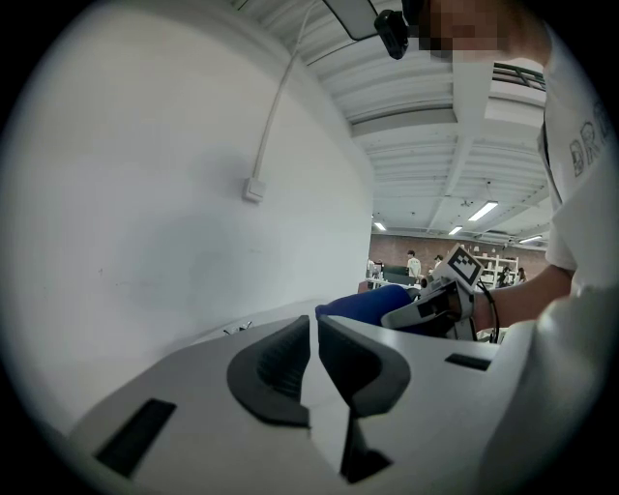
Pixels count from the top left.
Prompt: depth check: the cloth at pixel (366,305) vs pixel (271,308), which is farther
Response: pixel (271,308)

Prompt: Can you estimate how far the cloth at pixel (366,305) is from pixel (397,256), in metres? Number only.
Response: 5.882

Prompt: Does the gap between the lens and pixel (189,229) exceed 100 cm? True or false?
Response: False

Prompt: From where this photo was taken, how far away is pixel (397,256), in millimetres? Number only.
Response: 5085

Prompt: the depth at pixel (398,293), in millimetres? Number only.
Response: 204

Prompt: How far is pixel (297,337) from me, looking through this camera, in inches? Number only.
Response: 3.4

